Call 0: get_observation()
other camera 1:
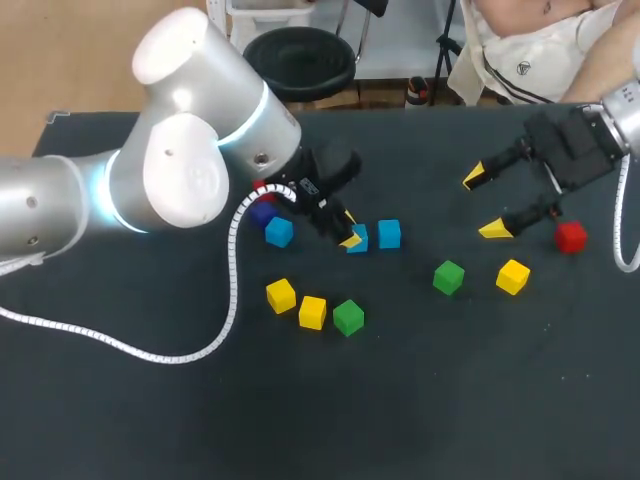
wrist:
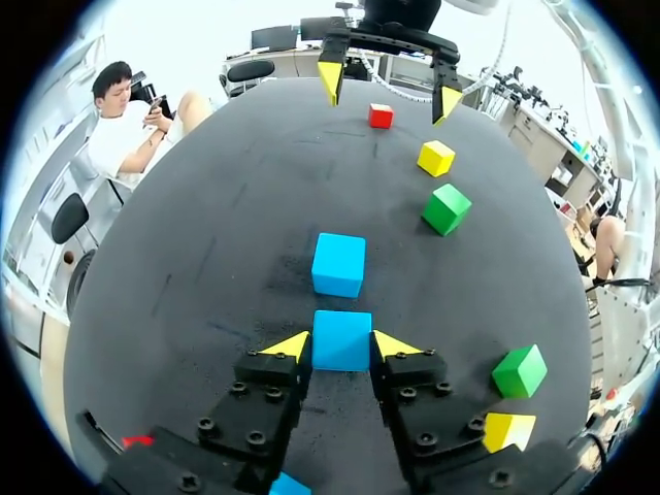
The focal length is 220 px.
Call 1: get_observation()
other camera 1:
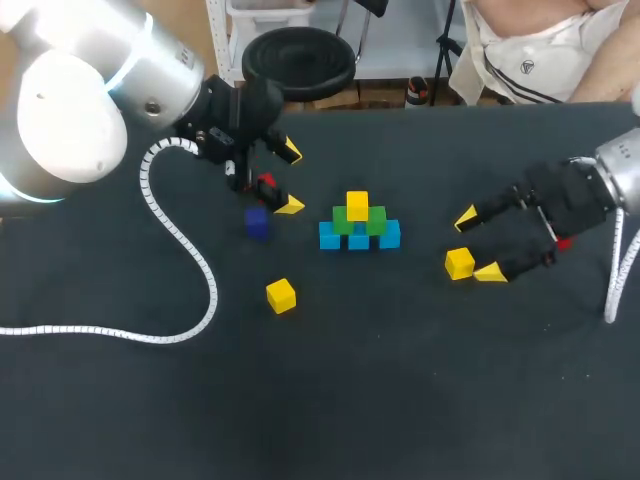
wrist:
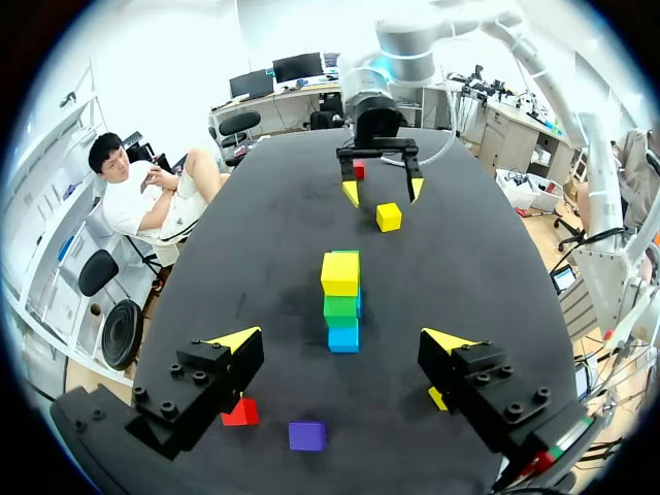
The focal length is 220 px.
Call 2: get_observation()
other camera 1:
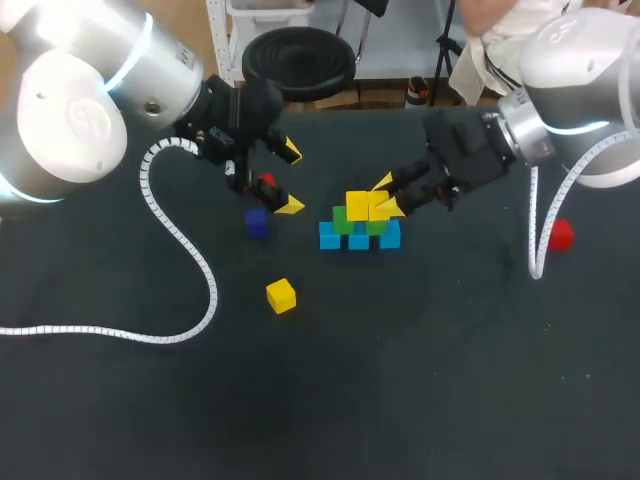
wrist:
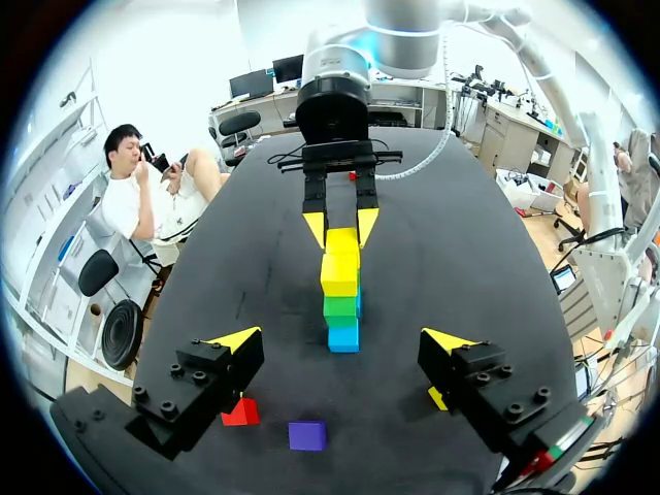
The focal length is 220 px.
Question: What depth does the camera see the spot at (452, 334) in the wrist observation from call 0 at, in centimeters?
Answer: 13.5

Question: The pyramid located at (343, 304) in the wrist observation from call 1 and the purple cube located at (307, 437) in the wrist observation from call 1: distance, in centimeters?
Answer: 13.6

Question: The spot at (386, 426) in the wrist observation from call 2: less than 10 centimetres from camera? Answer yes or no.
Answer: no

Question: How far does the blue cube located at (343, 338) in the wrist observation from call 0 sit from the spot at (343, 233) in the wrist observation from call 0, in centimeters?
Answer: 9.6

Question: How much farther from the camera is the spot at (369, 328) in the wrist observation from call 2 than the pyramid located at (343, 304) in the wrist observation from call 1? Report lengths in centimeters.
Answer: 4.2

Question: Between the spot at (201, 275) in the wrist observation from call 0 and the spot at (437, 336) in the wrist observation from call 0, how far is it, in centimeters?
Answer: 18.5

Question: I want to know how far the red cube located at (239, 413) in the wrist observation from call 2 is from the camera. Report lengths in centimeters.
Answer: 15.6

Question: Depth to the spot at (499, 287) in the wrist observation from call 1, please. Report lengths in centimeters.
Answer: 25.1

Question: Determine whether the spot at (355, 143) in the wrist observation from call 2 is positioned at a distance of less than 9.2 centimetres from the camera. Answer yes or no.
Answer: no

